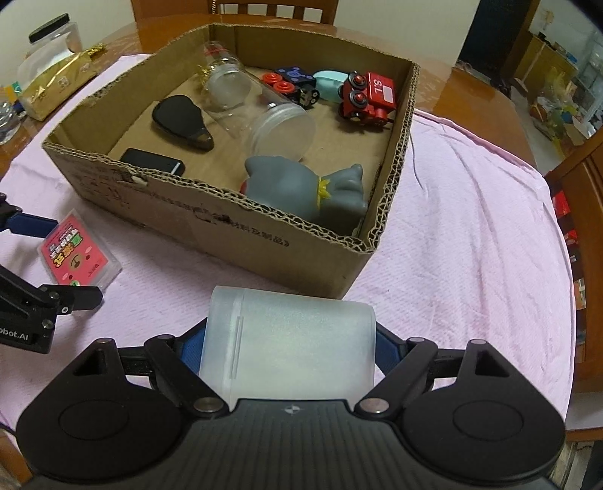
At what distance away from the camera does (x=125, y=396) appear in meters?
0.053

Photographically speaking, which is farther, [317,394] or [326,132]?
[326,132]

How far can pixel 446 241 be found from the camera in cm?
20.5

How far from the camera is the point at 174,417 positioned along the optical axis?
5.0 cm

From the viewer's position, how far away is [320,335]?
11.5 centimetres

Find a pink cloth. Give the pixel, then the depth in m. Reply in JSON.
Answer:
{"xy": [470, 234], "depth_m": 0.210}

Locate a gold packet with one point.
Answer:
(56, 85)

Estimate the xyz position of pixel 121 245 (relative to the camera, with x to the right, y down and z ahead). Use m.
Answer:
(-0.134, -0.010, 0.191)

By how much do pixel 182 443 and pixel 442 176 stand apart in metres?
0.281

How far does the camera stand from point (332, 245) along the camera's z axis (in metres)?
0.115

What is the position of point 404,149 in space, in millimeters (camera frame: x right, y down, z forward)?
(64, -62, 142)

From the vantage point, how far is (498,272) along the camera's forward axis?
0.193 meters

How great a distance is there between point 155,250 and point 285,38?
0.263 meters

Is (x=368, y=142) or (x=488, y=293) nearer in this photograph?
(x=488, y=293)

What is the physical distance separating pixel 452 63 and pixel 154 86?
80.98 inches

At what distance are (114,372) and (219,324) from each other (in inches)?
2.03

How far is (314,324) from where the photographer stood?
4.59 inches

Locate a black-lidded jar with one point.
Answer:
(51, 35)

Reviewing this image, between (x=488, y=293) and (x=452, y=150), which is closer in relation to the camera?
(x=488, y=293)

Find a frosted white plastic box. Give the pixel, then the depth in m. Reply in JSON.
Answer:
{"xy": [290, 339], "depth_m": 0.112}

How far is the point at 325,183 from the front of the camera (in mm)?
156
